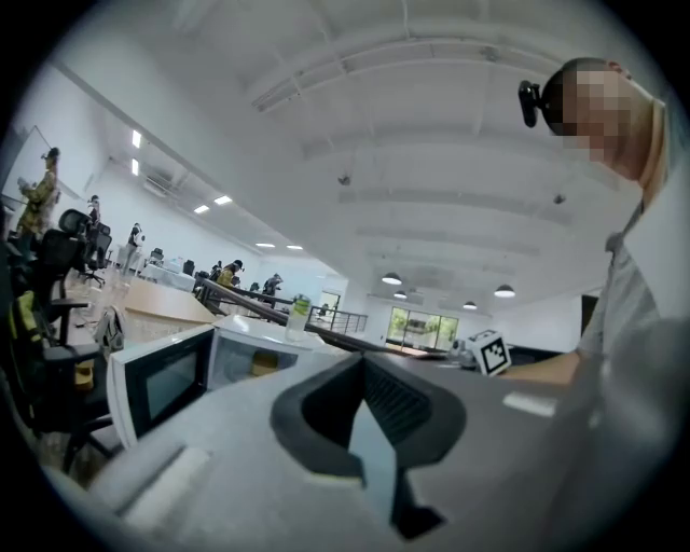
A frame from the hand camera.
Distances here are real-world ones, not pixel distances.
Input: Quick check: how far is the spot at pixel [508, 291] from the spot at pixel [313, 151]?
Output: Approx. 556 cm.
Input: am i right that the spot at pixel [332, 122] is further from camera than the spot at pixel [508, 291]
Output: No.
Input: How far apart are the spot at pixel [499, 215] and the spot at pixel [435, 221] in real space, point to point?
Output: Approx. 156 cm.
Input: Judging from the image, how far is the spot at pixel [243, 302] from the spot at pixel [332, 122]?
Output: Approx. 285 cm.
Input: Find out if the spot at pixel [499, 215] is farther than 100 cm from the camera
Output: Yes.
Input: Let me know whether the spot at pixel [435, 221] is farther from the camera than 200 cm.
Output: Yes.
